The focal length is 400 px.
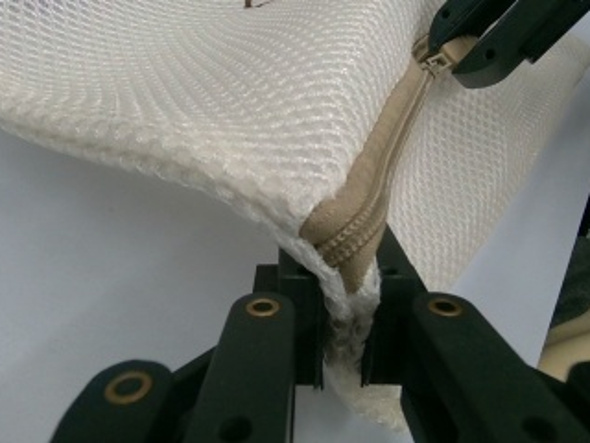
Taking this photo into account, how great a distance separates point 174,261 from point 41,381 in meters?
0.053

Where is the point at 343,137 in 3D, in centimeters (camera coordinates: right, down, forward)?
(1.0, -1.8, 8.6)

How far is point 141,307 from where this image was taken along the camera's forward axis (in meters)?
0.131

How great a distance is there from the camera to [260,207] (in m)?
0.074

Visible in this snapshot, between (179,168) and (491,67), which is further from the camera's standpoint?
(491,67)

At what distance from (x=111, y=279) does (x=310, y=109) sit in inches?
3.54

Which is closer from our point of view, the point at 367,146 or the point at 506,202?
the point at 367,146

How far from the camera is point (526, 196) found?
205mm

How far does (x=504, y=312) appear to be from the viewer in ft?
0.541

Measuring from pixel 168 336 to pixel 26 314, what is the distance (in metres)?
0.044

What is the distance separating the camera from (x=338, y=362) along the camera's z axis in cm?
8.8

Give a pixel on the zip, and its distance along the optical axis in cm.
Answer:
[378, 174], 8.7 cm

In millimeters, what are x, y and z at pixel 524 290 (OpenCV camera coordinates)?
(100, 30, 174)

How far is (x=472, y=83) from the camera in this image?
141 mm

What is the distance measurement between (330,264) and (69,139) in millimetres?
63

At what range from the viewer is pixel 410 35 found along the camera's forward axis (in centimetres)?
14.6

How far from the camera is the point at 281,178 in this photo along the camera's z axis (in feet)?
0.245

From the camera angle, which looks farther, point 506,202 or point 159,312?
point 506,202
